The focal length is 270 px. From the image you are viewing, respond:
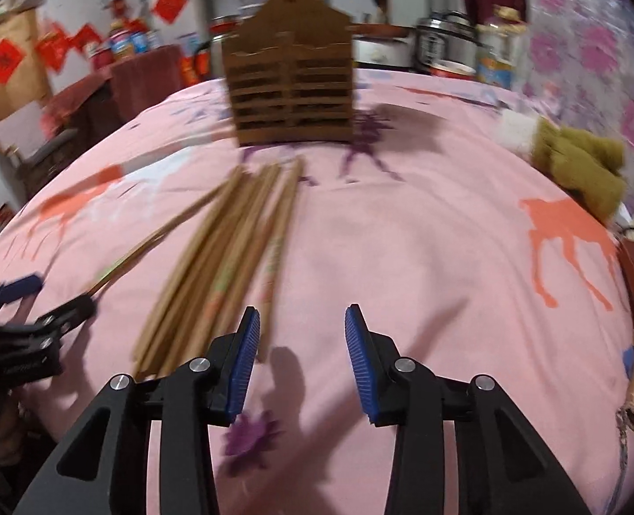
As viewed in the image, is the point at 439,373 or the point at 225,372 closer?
the point at 225,372

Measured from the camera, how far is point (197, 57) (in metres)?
0.80

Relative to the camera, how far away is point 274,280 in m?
0.16

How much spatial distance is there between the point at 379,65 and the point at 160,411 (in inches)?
37.73

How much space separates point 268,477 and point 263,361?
5.8 cm

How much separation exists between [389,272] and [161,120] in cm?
54.0

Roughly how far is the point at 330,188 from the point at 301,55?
14.4cm

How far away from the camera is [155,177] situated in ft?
0.88

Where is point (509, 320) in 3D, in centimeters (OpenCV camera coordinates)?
(11.2, 3.8, 12.7)

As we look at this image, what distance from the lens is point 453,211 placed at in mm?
191

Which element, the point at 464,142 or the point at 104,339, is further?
the point at 464,142

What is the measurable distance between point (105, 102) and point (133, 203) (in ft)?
5.89

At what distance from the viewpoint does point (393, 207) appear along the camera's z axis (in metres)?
0.20

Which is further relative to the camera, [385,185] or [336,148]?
[336,148]

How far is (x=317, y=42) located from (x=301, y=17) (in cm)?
3.8

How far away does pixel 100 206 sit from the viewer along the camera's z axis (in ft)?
0.78

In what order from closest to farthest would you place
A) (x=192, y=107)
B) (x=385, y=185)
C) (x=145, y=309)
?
1. (x=145, y=309)
2. (x=385, y=185)
3. (x=192, y=107)

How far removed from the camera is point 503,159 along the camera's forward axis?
238mm

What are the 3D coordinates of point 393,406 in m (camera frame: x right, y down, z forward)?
(0.022, 0.042, 0.066)

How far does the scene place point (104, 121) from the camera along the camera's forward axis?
52.59 inches

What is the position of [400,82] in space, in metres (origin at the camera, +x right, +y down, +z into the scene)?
(0.190, -0.381, 0.489)

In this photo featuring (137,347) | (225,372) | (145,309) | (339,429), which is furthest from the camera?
(145,309)

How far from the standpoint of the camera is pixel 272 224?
0.20m
